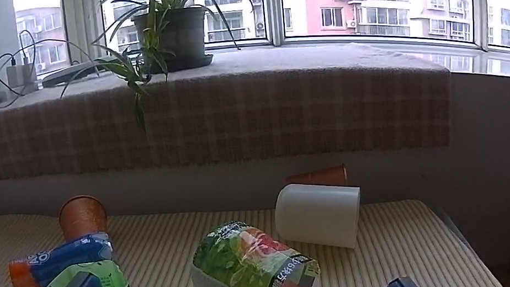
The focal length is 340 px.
**Check this for me: is the white cup near 318,214 narrower than 4 cm?
Options: Yes | No**
No

**Looking through the camera, how would the white cup near 318,214 have to move, left/right, up/down and forward/back, to end up at the orange cup near 320,174?
Options: 2.0 cm to the right, then 4.6 cm down, then 7.3 cm forward | 2.0 cm to the right, then 4.6 cm up, then 7.3 cm forward**
2.0 cm to the right, then 4.6 cm up, then 7.3 cm forward

